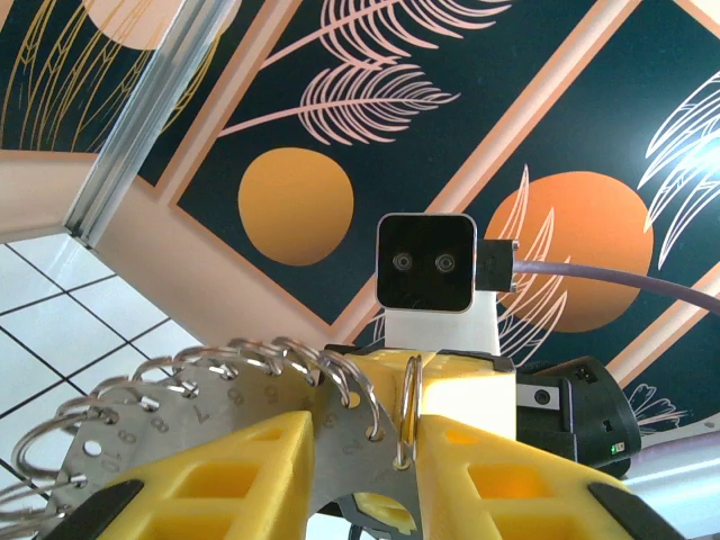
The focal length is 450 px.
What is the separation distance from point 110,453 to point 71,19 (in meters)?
0.531

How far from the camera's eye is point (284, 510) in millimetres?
64

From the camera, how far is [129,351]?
545 mm

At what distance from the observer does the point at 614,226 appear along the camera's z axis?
1.980 ft

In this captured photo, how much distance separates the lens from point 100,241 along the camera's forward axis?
28.74 inches

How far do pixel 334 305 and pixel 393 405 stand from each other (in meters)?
0.593

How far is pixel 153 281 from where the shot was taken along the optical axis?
72.8cm

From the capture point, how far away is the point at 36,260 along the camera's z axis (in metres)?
0.562

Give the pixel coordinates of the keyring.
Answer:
(159, 444)

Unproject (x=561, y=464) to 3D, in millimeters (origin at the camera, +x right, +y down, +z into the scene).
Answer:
(32, 30, 69)

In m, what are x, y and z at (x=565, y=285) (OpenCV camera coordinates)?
(0.296, 0.018, 0.633)

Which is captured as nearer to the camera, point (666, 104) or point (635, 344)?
point (666, 104)

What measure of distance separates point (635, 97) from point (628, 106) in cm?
1.3

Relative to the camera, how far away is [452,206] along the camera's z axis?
63.2 centimetres

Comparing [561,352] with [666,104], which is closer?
[666,104]

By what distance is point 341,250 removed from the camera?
0.673 meters

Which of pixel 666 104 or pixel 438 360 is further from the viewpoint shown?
pixel 666 104

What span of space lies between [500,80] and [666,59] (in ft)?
0.652
